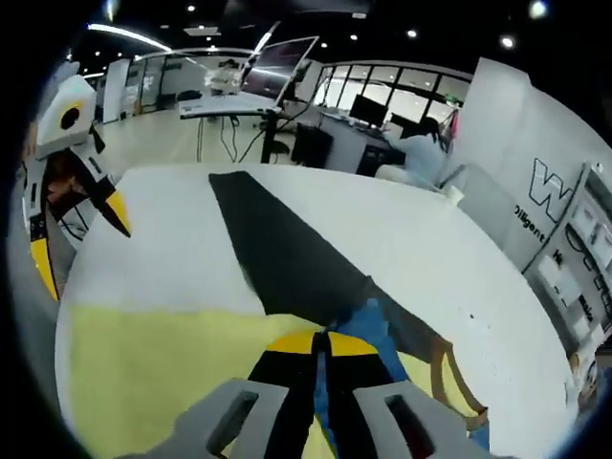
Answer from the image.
### Depth of the black strip at (277, 249) from the viewer?
Around 0.250 metres.

### Along the viewing direction, how far away is the point at (413, 299)?
Around 0.248 metres.

### How much more remote from the camera is the point at (432, 86) than the point at (177, 380)?
The point at (432, 86) is farther by 2.288 metres.

